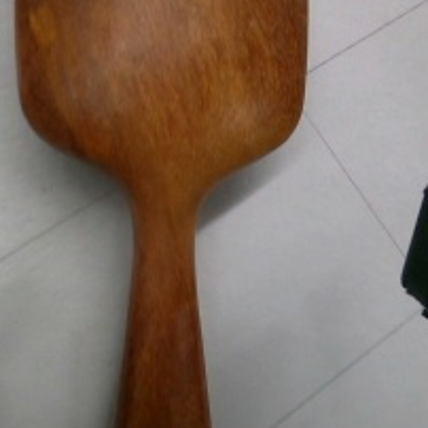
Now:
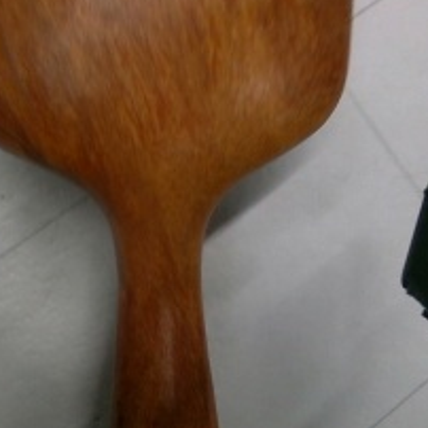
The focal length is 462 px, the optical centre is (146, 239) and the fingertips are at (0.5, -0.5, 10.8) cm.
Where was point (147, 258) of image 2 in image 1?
[156, 229]
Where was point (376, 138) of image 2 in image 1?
[332, 159]
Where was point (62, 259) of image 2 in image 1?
[89, 240]
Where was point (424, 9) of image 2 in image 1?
[368, 64]
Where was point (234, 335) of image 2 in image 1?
[221, 334]
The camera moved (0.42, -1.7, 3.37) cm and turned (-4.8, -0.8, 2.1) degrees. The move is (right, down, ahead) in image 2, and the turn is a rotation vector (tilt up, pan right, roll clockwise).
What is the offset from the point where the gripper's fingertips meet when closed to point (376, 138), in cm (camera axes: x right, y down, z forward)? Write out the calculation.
Match in image 1: (332, 159)
Lens distortion: small
Corrected for the turn = (332, 159) rotated by (4.8, 0.8, -2.1) degrees = (339, 111)
Disparity in x = 339 - 376 = -37 px
Pixels from centre = 339 - 146 = 193 px
Depth = (focal length * move right - pixels from centre * move ahead) / disparity = (462 * 0.42 - 193 * 3.37) / (-37) = (194.04 - 650.41) / (-37) = -456.37 / (-37) = 12.3 cm
Right of the camera = (x - centre x) * depth / focal length = (376 - 146) * 12.3 / 462 = 6.1 cm
Down from the camera = (y - centre y) * depth / focal length = (138 - 239) * 12.3 / 462 = -2.7 cm
Offset = (right, down, depth) - fingertips = (6.1, -2.7, 12.3) - (0.5, -0.5, 10.8) = (5.6, -2.2, 1.5) cm
Between the fingers? no
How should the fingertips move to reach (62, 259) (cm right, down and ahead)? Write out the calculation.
Match in image 1: (89, 240)
Lens distortion: small
Corrected for the turn = (89, 240) rotated by (4.8, 0.8, -2.1) degrees = (95, 203)
Disparity in y = 203 - 259 = -56 px
Pixels from centre = 203 - 239 = -36 px
Depth = (focal length * move down - pixels from centre * move ahead) / disparity = (462 * (-1.7) - (-36) * 3.37) / (-56) = (-785.4 - (-121.32)) / (-56) = -664.08 / (-56) = 11.9 cm
Right of the camera = (x - centre x) * depth / focal length = (62 - 146) * 11.9 / 462 = -2.2 cm
Down from the camera = (y - centre y) * depth / focal length = (259 - 239) * 11.9 / 462 = 0.5 cm
Offset = (right, down, depth) - fingertips = (-2.2, 0.5, 11.9) - (0.5, -0.5, 10.8) = (-2.7, 1.0, 1.1) cm
Between the fingers? maybe
